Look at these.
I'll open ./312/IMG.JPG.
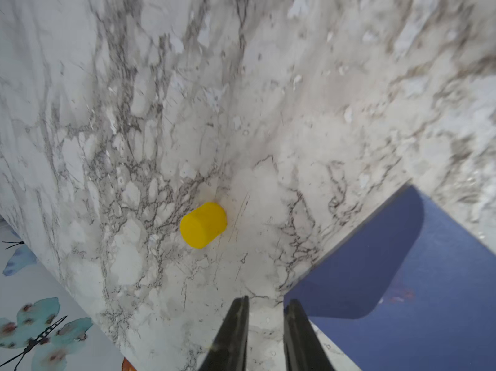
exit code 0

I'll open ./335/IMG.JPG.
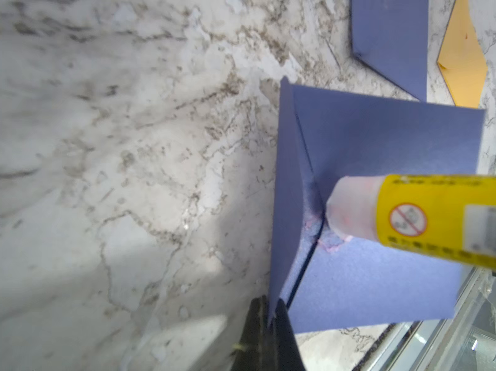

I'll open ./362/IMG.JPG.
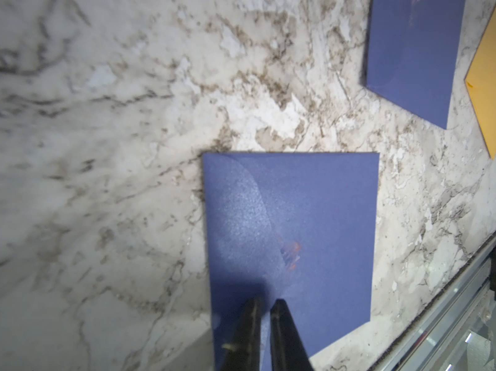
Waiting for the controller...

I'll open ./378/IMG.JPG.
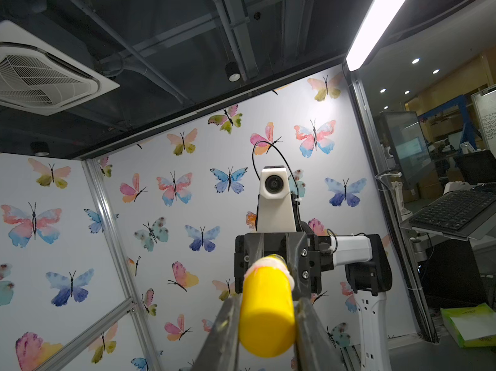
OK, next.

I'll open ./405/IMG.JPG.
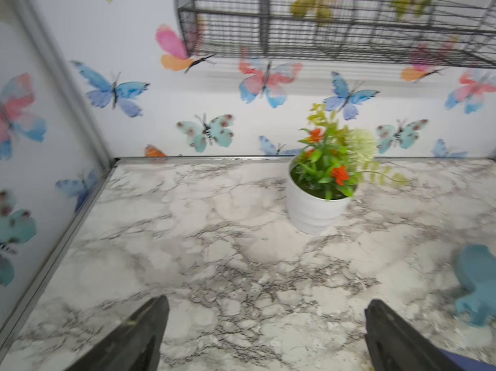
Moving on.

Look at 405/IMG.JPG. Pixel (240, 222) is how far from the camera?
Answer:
About 43.4 centimeters.
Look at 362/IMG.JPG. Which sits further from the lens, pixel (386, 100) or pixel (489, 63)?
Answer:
Pixel (489, 63).
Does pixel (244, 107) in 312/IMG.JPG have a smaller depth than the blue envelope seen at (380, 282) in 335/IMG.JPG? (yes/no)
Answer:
No.
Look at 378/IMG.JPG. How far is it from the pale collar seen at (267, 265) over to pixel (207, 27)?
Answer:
About 283.0 centimeters.
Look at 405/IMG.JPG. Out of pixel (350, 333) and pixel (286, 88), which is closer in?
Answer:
Pixel (350, 333).
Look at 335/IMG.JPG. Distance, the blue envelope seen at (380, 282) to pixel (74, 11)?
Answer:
About 16.7 centimeters.
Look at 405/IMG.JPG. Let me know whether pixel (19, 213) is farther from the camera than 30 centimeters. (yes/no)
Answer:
Yes.
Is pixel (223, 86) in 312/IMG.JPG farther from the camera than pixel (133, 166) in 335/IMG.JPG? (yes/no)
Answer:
Yes.
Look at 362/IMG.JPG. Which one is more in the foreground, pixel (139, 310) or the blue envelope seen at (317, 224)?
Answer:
Pixel (139, 310).
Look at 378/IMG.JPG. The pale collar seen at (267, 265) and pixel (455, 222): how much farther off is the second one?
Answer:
About 45.5 centimeters.
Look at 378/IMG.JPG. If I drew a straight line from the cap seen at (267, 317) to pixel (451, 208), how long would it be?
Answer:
About 86.6 centimeters.
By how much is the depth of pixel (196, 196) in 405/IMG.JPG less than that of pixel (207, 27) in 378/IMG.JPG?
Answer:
186.5 centimeters.
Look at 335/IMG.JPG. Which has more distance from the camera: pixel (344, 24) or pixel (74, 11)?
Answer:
Pixel (344, 24).
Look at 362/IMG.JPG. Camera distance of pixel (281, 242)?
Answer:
About 9.8 centimeters.
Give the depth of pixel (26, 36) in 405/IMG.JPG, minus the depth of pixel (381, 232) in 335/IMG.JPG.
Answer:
34.2 centimeters.
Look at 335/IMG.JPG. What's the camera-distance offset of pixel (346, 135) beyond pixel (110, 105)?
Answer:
About 2.8 centimeters.
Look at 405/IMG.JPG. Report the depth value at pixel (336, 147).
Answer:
About 32.2 centimeters.
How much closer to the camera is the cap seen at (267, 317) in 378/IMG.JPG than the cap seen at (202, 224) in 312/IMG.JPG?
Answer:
7.1 centimeters.
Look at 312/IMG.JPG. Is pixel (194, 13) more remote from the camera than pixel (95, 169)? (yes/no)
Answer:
No.
